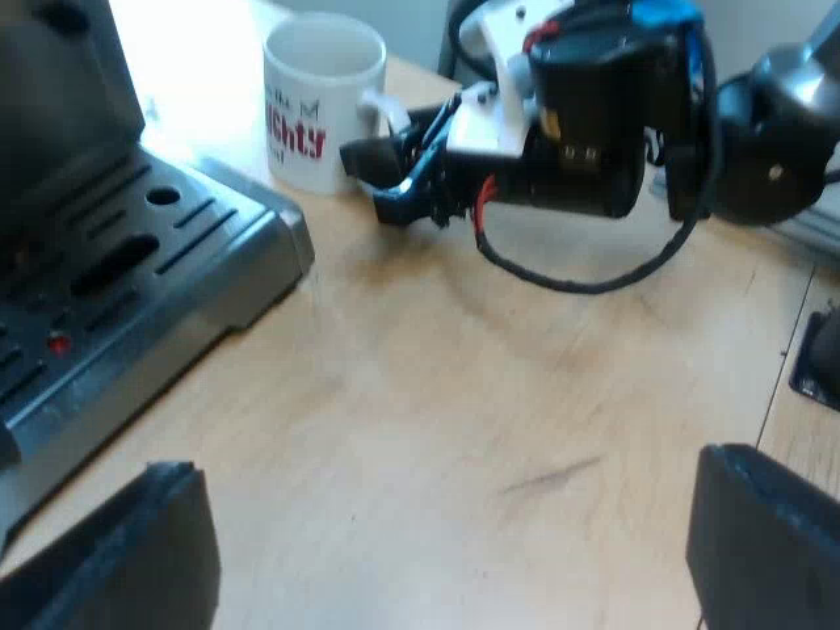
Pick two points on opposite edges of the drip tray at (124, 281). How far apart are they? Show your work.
Real size ≈ 11.5 cm
Edge pixels: (21, 231), (162, 389)
Size in the image = sqrt((162 - 21)^2 + (389 - 231)^2) = 212 px
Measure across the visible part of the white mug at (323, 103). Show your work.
Real size ≈ 8.8 cm
Edge pixels: (265, 105), (395, 101)
Size in the image = sqrt((395 - 265)^2 + (105 - 101)^2) = 130 px
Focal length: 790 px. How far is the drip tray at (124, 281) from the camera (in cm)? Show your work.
Depth = focal length * real size / size in the image = 790 * 11.5 / 212 = 42.9 cm
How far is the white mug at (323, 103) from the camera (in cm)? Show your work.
Depth = focal length * real size / size in the image = 790 * 8.8 / 130 = 53.5 cm
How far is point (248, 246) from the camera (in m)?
0.447
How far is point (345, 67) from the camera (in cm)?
56.5
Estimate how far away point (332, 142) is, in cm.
53.4
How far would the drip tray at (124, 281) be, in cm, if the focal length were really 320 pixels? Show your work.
Depth = focal length * real size / size in the image = 320 * 11.5 / 212 = 17.4 cm
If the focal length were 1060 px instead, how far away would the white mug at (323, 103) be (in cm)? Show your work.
Depth = focal length * real size / size in the image = 1060 * 8.8 / 130 = 71.8 cm
